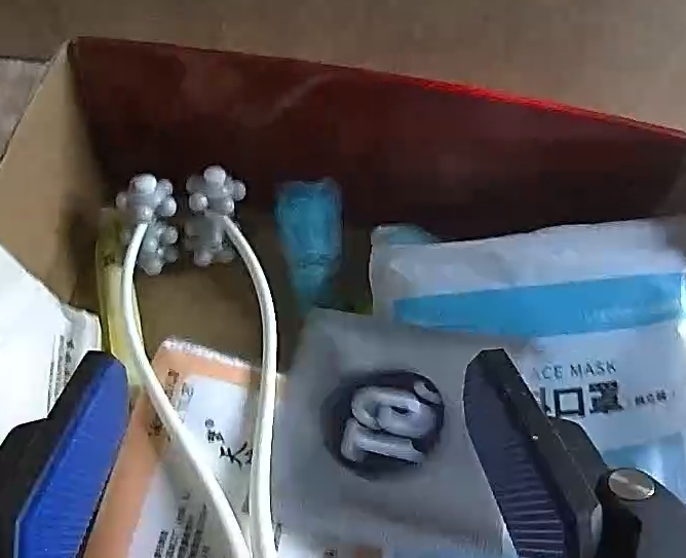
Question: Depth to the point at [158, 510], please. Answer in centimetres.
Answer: 16.8

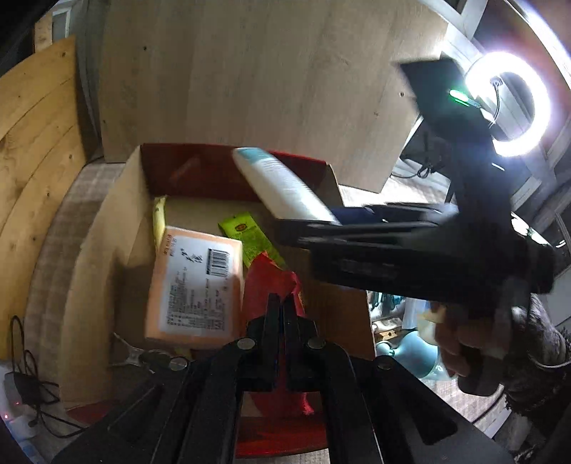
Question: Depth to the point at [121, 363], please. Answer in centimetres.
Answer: 15.9

